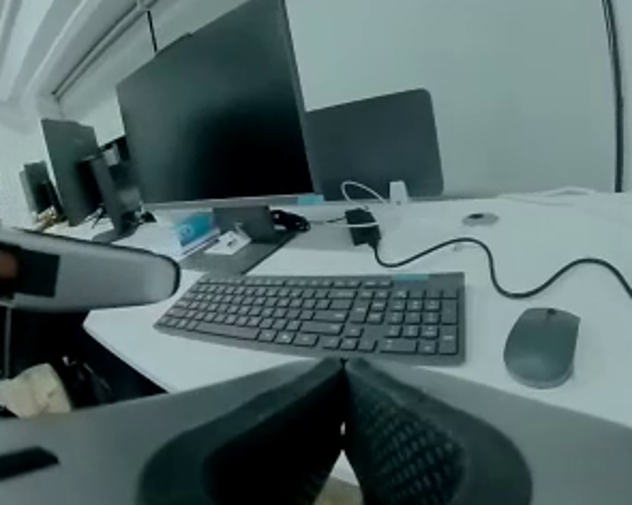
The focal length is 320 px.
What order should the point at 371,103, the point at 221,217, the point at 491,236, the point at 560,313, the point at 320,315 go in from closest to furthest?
the point at 560,313
the point at 320,315
the point at 491,236
the point at 371,103
the point at 221,217

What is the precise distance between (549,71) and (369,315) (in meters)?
0.778

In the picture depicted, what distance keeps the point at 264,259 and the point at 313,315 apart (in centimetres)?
25.7

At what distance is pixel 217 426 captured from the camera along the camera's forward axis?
0.227ft

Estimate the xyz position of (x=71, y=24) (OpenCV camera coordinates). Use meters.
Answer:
(-1.486, -1.269, 1.391)

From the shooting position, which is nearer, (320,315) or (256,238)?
(320,315)

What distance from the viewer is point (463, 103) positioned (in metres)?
0.773

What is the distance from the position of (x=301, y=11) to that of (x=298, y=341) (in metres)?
1.034

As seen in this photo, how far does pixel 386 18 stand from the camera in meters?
0.766

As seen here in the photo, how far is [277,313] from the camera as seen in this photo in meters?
0.412

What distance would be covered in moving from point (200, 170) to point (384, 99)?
0.404m

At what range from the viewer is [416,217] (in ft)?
2.092

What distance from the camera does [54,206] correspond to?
187.2 cm

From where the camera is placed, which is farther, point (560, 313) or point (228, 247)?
point (228, 247)

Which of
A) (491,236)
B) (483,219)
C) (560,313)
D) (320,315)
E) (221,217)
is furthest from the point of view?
(221,217)

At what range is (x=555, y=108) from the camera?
0.644 metres

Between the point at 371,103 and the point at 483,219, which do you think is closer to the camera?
the point at 483,219

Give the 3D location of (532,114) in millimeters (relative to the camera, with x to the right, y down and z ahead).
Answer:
(565, -350, 686)

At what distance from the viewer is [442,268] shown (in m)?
0.440

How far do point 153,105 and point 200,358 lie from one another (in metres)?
0.520

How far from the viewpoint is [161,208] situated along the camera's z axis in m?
0.730

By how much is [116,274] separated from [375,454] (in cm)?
13.1

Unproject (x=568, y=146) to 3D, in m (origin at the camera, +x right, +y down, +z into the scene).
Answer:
(0.660, -0.261, 0.669)
